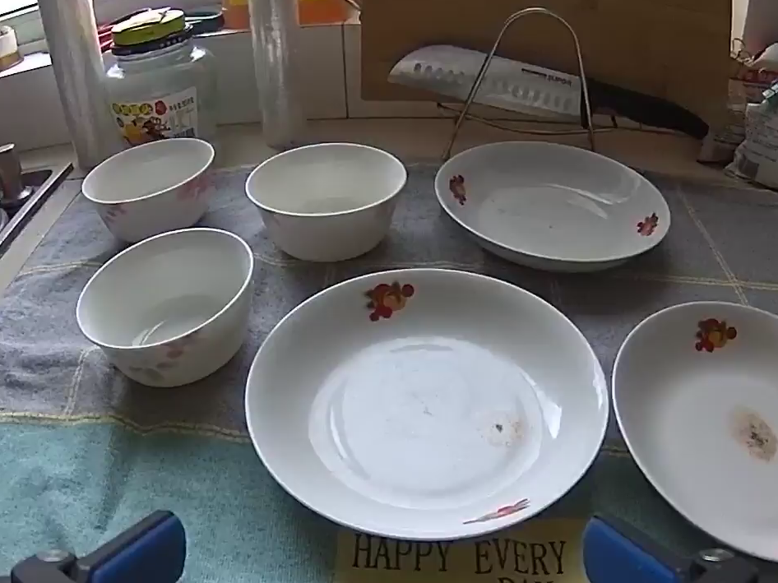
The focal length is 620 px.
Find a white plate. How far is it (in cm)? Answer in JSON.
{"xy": [417, 404], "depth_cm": 32.5}
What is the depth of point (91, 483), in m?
0.292
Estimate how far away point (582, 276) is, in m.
0.411
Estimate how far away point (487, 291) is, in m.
0.354
